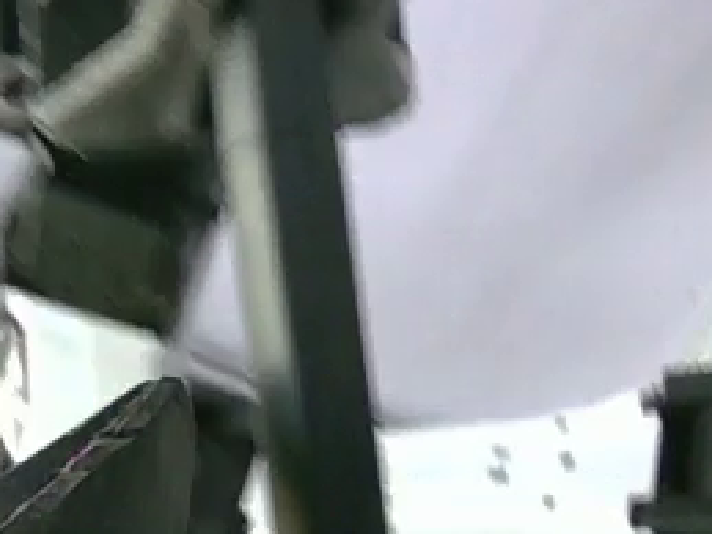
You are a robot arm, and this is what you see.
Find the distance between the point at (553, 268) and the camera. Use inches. Approximately 29.7 in.
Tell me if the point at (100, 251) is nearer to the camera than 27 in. Yes.
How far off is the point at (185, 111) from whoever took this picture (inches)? Approximately 7.1 in.
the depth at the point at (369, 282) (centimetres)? Approximately 76.3 cm.
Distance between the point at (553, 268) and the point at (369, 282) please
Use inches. Approximately 4.7 in.
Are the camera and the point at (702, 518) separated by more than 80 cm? No.
